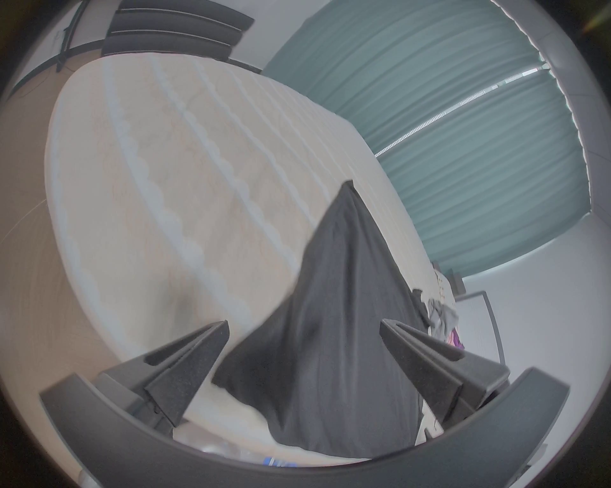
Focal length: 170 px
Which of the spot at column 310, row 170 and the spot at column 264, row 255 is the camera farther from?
Comparing the spot at column 264, row 255 and the spot at column 310, row 170, the more distant object is the spot at column 310, row 170.
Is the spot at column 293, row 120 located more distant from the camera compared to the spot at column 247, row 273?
yes
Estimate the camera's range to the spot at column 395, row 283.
The spot at column 395, row 283 is at a depth of 36.7 cm.
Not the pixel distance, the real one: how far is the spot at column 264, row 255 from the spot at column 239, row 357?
Measured in 3D, the distance from the spot at column 264, row 255 to the spot at column 239, row 357 is 9.1 cm.
